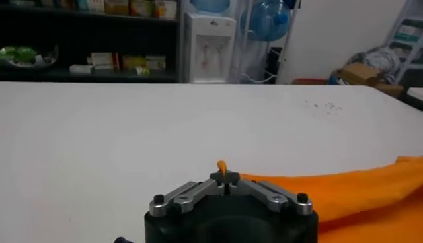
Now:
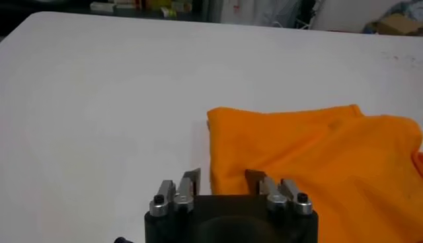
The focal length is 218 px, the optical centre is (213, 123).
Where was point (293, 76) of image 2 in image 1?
[200, 129]
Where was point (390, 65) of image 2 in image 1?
[307, 112]
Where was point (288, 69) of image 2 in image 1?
[198, 122]
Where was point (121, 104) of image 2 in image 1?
[6, 166]
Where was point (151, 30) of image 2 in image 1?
[81, 93]
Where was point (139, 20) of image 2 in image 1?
[74, 85]
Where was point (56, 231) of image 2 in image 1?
out of view
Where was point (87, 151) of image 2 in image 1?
out of view
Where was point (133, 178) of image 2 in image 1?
out of view
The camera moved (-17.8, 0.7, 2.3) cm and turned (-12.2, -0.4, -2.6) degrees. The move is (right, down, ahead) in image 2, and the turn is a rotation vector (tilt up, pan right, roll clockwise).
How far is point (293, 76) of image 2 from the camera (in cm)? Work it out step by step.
In image 1: (200, 129)
Lens distortion: small
Without the rotation = (200, 129) rotated by (12.2, 0.4, 2.6) degrees = (202, 82)
Parallax in x = 202 - 293 = -91 px
Pixels from centre = 202 - 213 = -11 px
Depth = (focal length · move right - pixels from centre · move ahead) / parallax = (218 · (-17.8) - (-11) · 2.3) / (-91) = (-3880.4 - (-25.3)) / (-91) = -3855.1 / (-91) = 42.4 cm
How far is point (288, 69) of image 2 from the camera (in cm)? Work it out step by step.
In image 1: (198, 122)
Lens distortion: small
Without the rotation = (198, 122) rotated by (12.2, 0.4, 2.6) degrees = (200, 74)
Parallax in x = 200 - 288 = -88 px
Pixels from centre = 200 - 213 = -13 px
Depth = (focal length · move right - pixels from centre · move ahead) / parallax = (218 · (-17.8) - (-13) · 2.3) / (-88) = (-3880.4 - (-29.9)) / (-88) = -3850.5 / (-88) = 43.8 cm
